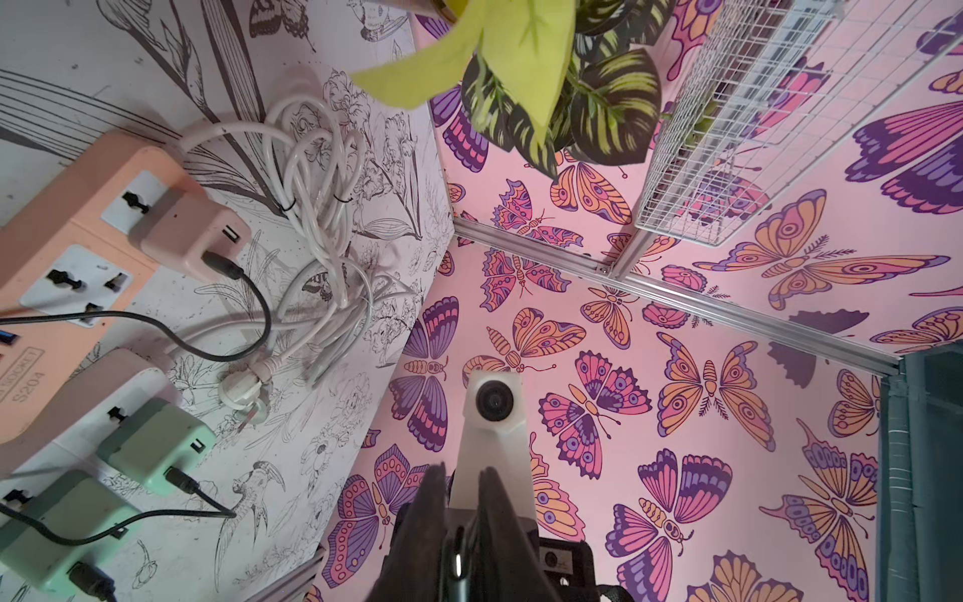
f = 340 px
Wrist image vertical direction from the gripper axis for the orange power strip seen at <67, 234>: up
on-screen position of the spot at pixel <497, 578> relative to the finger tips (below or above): below
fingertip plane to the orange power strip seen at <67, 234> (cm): 10.2
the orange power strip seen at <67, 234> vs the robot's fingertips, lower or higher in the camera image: higher
